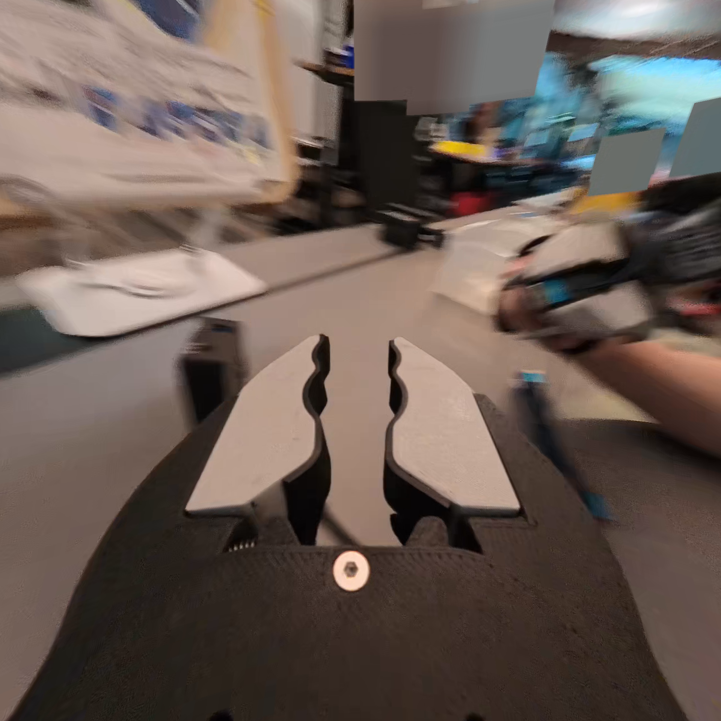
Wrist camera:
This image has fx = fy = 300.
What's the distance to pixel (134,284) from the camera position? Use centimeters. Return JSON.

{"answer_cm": 37.6}

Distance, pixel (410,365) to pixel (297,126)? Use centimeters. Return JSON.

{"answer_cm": 576.1}

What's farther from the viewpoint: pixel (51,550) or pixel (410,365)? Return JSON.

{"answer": "pixel (51,550)"}

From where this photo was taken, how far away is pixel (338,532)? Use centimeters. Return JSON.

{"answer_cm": 20.6}

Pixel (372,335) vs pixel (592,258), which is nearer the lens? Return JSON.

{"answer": "pixel (592,258)"}

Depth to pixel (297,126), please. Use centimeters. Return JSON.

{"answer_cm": 455.6}

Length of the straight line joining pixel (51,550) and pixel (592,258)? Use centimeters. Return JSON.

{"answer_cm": 35.4}

